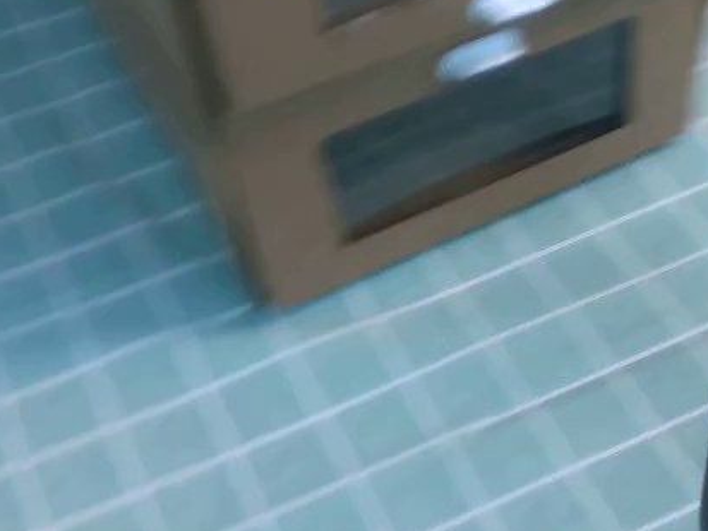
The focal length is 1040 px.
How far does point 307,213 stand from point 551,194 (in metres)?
0.151

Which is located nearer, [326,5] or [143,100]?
[326,5]

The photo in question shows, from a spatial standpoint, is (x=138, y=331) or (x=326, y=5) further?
(x=138, y=331)

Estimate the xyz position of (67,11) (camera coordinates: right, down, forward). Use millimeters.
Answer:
(-189, -169, 693)

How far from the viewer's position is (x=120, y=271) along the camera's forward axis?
1.867 ft

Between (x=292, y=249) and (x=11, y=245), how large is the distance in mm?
176

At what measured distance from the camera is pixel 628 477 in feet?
1.571

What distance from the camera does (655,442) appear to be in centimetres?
48.7

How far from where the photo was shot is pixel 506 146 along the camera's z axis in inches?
21.59

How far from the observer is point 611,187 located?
57.6cm

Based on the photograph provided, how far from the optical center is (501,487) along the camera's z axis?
48.1 centimetres

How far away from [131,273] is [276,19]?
21.5 cm

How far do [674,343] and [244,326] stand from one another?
0.219m

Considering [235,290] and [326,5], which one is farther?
[235,290]

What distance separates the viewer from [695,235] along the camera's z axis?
0.554 meters

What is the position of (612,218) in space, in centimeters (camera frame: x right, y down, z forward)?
(14.2, -2.6, 56.4)

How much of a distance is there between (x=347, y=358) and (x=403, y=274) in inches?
2.30

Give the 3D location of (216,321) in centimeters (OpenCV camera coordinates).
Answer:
(-7.1, 2.9, 54.5)

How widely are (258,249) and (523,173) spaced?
149 mm

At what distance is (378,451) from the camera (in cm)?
49.6

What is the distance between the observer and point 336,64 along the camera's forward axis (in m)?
0.428
